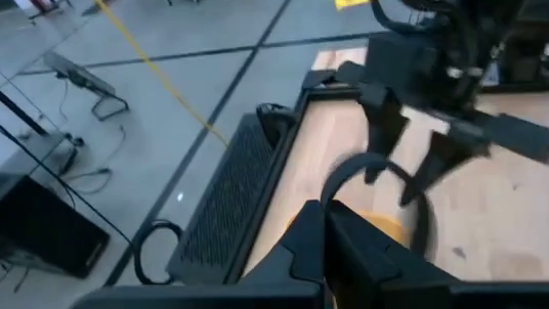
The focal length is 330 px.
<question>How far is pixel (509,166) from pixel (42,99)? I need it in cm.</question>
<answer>about 400 cm</answer>
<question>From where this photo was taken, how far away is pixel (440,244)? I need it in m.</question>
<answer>about 0.39 m</answer>
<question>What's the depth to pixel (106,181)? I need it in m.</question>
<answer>about 2.17 m</answer>
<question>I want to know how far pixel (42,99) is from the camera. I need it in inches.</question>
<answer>about 134 in</answer>
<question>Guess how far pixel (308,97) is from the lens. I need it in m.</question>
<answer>about 0.65 m</answer>
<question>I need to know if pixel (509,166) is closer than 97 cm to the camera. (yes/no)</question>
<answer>yes</answer>
